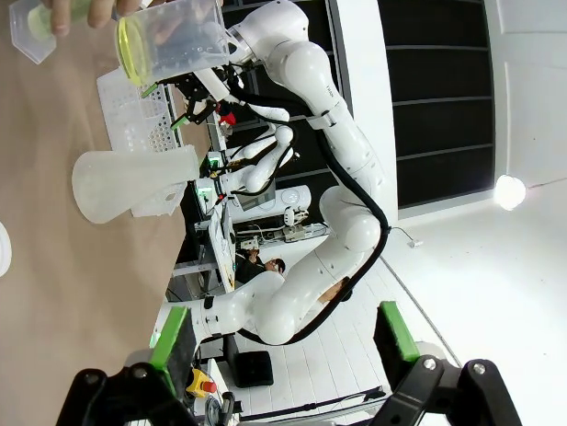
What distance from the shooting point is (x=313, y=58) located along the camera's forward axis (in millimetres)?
523

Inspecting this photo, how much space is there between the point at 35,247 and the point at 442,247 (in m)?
5.05

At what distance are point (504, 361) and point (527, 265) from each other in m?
1.82

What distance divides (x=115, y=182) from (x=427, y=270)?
447.5 cm

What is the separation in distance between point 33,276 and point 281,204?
3.44 meters

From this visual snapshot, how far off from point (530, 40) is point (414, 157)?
3.00 metres

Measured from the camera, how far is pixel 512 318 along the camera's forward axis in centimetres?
305.3

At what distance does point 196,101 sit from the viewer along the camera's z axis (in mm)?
605

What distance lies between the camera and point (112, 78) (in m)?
0.48

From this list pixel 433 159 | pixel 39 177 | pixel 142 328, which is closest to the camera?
pixel 39 177

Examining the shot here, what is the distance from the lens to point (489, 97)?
4942 millimetres

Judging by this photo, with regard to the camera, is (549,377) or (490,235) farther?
(490,235)

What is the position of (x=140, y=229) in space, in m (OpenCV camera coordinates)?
(-0.277, 0.031, 0.601)

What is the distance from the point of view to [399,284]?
154.18 inches

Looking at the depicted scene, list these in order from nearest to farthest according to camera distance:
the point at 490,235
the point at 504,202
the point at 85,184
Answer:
1. the point at 85,184
2. the point at 504,202
3. the point at 490,235

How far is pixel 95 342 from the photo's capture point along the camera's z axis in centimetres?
34.5

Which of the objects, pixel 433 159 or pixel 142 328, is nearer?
pixel 142 328

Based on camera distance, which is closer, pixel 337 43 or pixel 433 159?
pixel 337 43

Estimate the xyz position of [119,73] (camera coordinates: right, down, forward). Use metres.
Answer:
(-0.273, -0.234, 0.476)

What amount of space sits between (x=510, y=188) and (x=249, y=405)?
320.0 centimetres

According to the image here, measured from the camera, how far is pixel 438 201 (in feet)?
18.06

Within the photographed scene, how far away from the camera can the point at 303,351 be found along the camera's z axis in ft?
10.55

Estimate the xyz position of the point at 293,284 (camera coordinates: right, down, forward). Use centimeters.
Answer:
(2.5, 17.9, 81.6)
